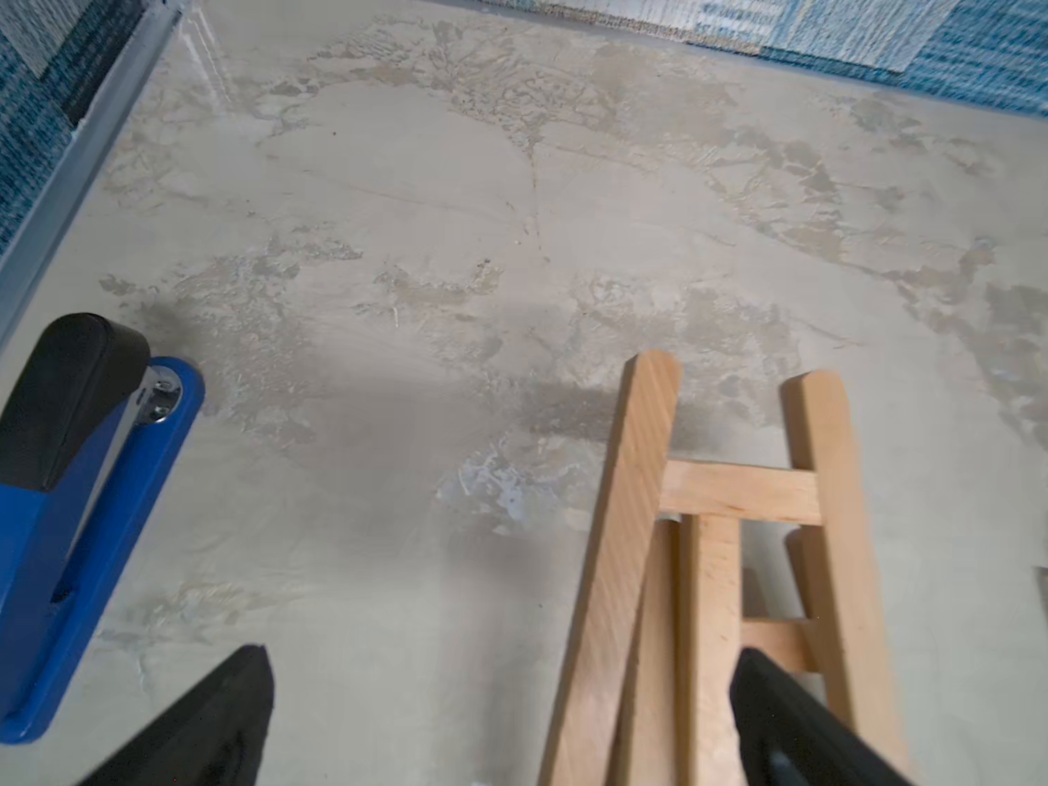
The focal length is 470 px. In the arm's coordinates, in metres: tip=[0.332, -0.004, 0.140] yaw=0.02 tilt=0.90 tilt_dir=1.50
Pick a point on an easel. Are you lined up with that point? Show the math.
Easel: pixel (661, 632)
Spot straight below the gripper: (474, 652)
Error right in the image ≈ 0.073 m
Error up in the image ≈ 0.007 m
Image right, in the arm's axes = (cos(yaw), sin(yaw)) = (cos(0.02), sin(0.02)) = (1.000, 0.020)
Image up, in the arm's axes = (-sin(yaw), cos(yaw)) = (-0.020, 1.000)
Move = error right · image right + error up · image up = 0.073 · (1.000, 0.020) + 0.007 · (-0.020, 1.000) = (0.073, 0.008) m
Target = tip + move = (0.332, -0.004) + (0.073, 0.008) = (0.405, 0.004) m
Length of the move = √(0.073² + 0.008²) = 0.073 m
Lined up (within 0.02 m)? 0.073 ≥ 0.02, so no
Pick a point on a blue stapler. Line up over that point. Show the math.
Blue stapler: pixel (102, 405)
Spot straight below the gripper: (474, 652)
Error right in the image ≈ -0.148 m
Error up in the image ≈ 0.083 m
Image right, in the arm's axes = (cos(yaw), sin(yaw)) = (cos(0.02), sin(0.02)) = (1.000, 0.020)
Image up, in the arm's axes = (-sin(yaw), cos(yaw)) = (-0.020, 1.000)
Move = error right · image right + error up · image up = -0.148 · (1.000, 0.020) + 0.083 · (-0.020, 1.000) = (-0.150, 0.080) m
Target = tip + move = (0.332, -0.004) + (-0.150, 0.080) = (0.182, 0.076) m
Length of the move = √((-0.150)² + 0.080²) = 0.170 m
Lined up already (within 0.02 m)? 0.170 ≥ 0.02, so no
